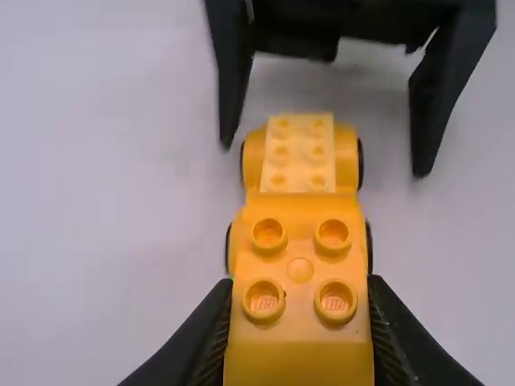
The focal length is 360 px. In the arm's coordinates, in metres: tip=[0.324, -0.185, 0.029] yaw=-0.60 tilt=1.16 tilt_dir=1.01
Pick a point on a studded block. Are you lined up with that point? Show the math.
Studded block: at (300, 267)
Where the gripper would land if it went straight down: (303, 298)
Offset right in the image ≈ 0.001 m
Offset up in the image ≈ 0.003 m
Image right, in the arm's axes = (cos(yaw), sin(yaw)) = (cos(-0.60), sin(-0.60)) = (0.825, -0.565)
Image up, in the arm's axes = (-sin(yaw), cos(yaw)) = (0.565, 0.825)
Move = offset right * image right + offset up * image up = 0.001 * (0.825, -0.565) + 0.003 * (0.565, 0.825) = (0.003, 0.002) m
Target = tip + move = (0.324, -0.185) + (0.003, 0.002) = (0.327, -0.183) m
Length of the move = sqrt(0.003^2 + 0.002^2) = 0.004 m
Lined up (within 0.02 m)? 0.004 < 0.02, so yes
